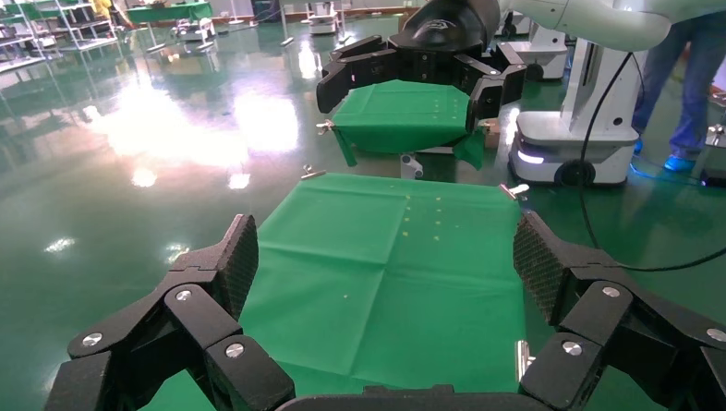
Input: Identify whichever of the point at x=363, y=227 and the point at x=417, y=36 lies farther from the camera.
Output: the point at x=363, y=227
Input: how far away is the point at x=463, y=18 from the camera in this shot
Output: 0.3 metres
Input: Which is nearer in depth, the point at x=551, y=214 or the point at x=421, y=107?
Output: the point at x=421, y=107
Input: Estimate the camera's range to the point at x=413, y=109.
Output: 1.5 metres
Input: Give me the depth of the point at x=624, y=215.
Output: 1.8 metres
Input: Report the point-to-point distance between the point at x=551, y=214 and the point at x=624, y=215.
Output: 0.3 metres
